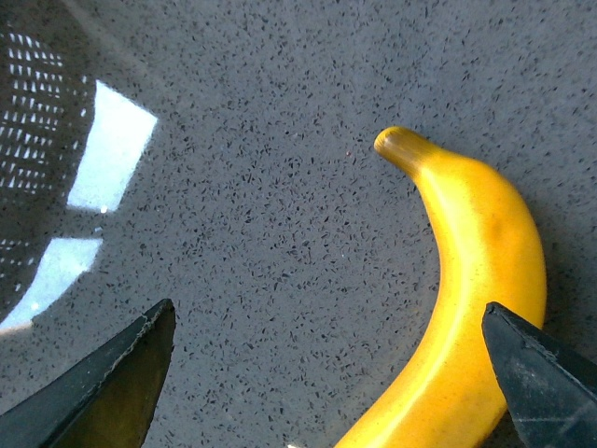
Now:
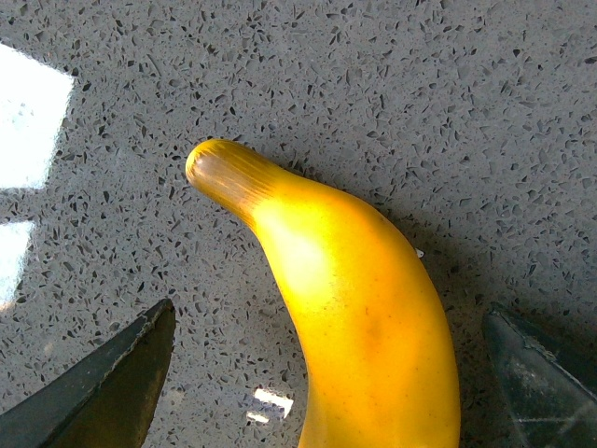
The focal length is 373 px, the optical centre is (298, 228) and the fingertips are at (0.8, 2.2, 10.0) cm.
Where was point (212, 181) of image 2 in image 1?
[396, 147]
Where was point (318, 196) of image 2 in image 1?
[460, 158]
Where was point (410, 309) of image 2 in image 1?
[518, 218]
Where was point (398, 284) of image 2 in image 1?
[511, 203]
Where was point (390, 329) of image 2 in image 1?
[506, 226]
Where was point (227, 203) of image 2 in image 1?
[403, 162]
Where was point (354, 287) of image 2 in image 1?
[485, 202]
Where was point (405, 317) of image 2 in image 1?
[515, 222]
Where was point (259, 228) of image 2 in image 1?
[424, 174]
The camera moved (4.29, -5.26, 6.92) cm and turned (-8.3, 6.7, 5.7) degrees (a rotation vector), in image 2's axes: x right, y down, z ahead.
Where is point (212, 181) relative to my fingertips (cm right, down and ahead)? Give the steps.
In image 1: (396, 147)
Lens distortion: small
Corrected for the turn = (396, 147) rotated by (8.3, -6.7, -5.7) degrees = (343, 83)
Parallax in x = 343 − 212 = 131 px
Pixels from centre = 343 − 298 = 45 px
Depth = (focal length × move right − pixels from centre × move ahead) / parallax = (373 × 4.29 − 45 × 6.92) / 131 = (1600.17 − 311.4) / 131 = 1288.77 / 131 = 9.8 cm
Right of the camera = (x − centre x) × depth / focal length = (212 − 298) × 9.8 / 373 = -2.3 cm
Down from the camera = (y − centre y) × depth / focal length = (181 − 228) × 9.8 / 373 = -1.2 cm
Offset = (right, down, depth) − fingertips = (-2.3, -1.2, 9.8) − (0.8, 2.2, 10.0) = (-3.1, -3.4, -0.2) cm
Between the fingers? no
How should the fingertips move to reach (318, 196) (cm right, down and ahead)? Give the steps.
In image 1: (460, 158)
Lens distortion: small
Corrected for the turn = (460, 158) rotated by (8.3, -6.7, -5.7) degrees = (406, 91)
Parallax in y = 91 − 196 = -105 px
Pixels from centre = 91 − 228 = -137 px
Depth = (focal length × move down − pixels from centre × move ahead) / parallax = (373 × (-5.26) − (-137) × 6.92) / (-105) = (-1961.98 − (-948.04)) / (-105) = -1013.94 / (-105) = 9.7 cm
Right of the camera = (x − centre x) × depth / focal length = (318 − 298) × 9.7 / 373 = 0.5 cm
Down from the camera = (y − centre y) × depth / focal length = (196 − 228) × 9.7 / 373 = -0.8 cm
Offset = (right, down, depth) − fingertips = (0.5, -0.8, 9.7) − (0.8, 2.2, 10.0) = (-0.3, -3.0, -0.3) cm
Between the fingers? no
